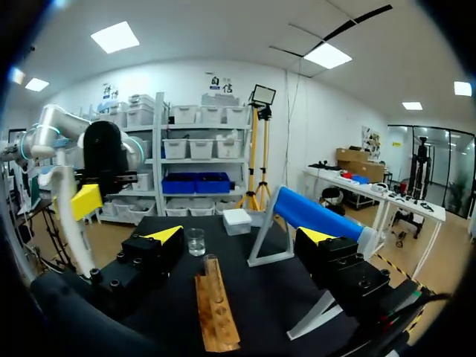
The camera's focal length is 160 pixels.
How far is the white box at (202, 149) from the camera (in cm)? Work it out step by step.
Actual size ≈ 25.0 cm
Edge pixels: (190, 149), (212, 149)
Size in pixels = 212 − 190 = 22 px
Depth = focal length × actual size / size in pixels = 160 × 25.0 / 22 = 181.8 cm
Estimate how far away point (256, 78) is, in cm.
232.0
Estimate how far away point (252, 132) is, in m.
1.813
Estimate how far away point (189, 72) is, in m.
2.043
